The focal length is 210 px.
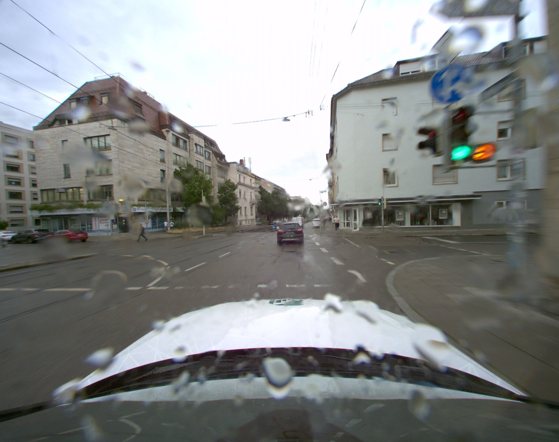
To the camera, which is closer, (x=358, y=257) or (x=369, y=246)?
(x=358, y=257)

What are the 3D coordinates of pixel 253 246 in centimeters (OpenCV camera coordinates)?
(-191, 168, 1330)

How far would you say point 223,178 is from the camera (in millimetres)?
49925

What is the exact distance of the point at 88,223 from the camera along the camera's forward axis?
2798 centimetres

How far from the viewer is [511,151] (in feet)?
11.3

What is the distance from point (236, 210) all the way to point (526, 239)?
144ft

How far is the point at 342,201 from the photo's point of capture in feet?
68.2

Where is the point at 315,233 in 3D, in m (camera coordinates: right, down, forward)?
(3.22, 1.40, 21.10)

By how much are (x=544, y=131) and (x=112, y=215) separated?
31536mm

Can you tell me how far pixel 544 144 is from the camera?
3.05 meters

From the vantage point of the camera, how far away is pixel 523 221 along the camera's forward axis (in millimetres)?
3435

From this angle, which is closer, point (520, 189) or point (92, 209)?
point (520, 189)

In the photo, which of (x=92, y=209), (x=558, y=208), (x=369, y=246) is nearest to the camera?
(x=558, y=208)

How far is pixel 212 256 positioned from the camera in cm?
972

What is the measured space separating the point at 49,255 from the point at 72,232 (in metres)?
16.5

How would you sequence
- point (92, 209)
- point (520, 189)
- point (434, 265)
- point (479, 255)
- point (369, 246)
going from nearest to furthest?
point (520, 189) < point (434, 265) < point (479, 255) < point (369, 246) < point (92, 209)

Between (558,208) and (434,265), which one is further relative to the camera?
(434,265)

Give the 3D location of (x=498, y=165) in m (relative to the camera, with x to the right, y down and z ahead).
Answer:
(3.55, -0.89, 3.45)

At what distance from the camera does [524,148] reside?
3.45 m

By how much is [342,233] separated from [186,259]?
47.7 ft

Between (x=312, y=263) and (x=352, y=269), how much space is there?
1605 millimetres

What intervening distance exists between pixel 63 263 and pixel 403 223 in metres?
24.9

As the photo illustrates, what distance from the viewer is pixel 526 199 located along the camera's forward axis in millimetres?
3306
